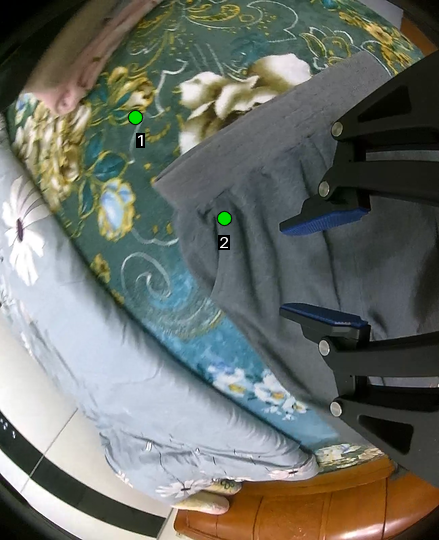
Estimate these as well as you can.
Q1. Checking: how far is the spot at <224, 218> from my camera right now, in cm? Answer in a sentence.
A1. That's 17.6 cm.

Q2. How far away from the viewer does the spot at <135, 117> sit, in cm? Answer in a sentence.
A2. I'd say 17.0 cm.

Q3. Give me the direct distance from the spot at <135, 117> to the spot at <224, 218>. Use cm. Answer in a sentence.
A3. That's roughly 16.6 cm.

